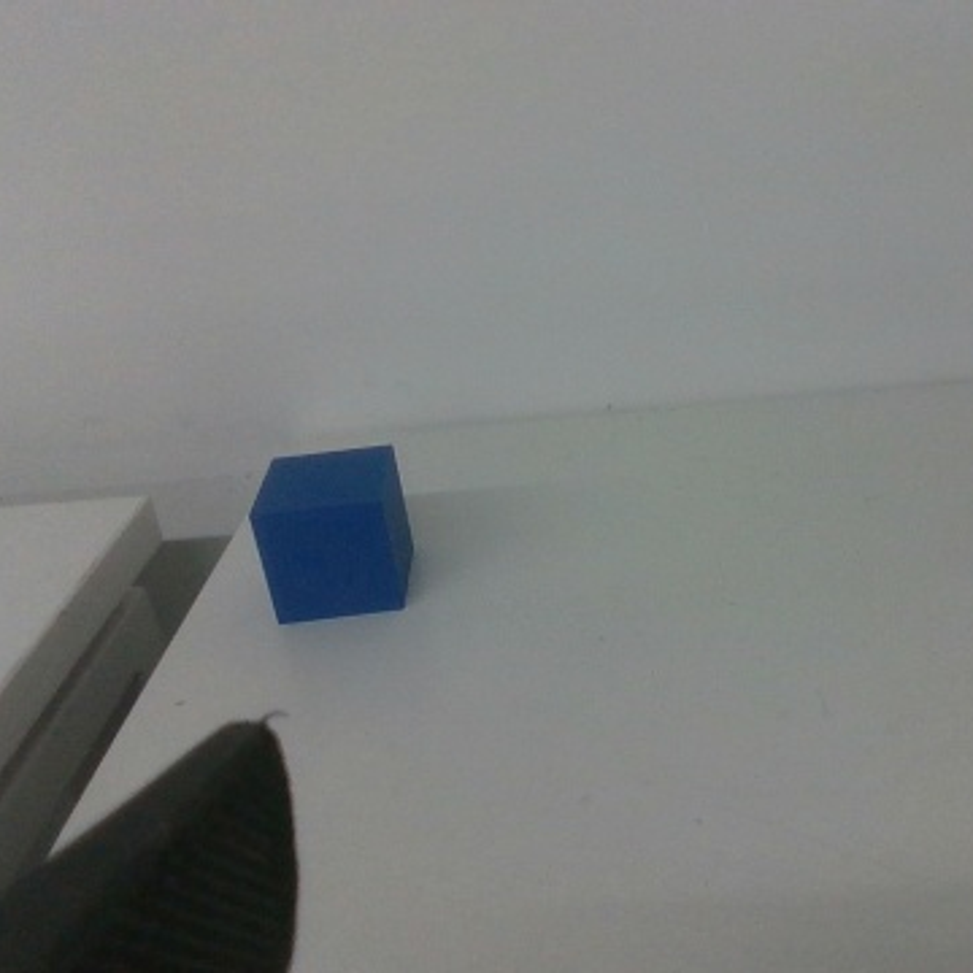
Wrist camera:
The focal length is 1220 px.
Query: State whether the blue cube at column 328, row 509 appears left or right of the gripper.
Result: From what I can see, left.
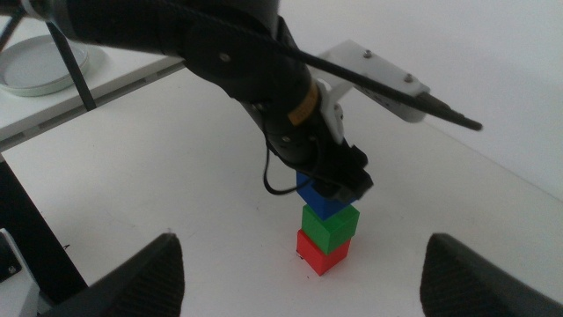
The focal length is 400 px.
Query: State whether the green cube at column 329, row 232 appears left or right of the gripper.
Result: From what I can see, right.
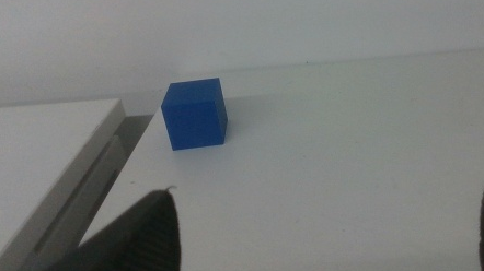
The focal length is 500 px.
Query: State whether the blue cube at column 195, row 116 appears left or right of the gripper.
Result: From what I can see, left.
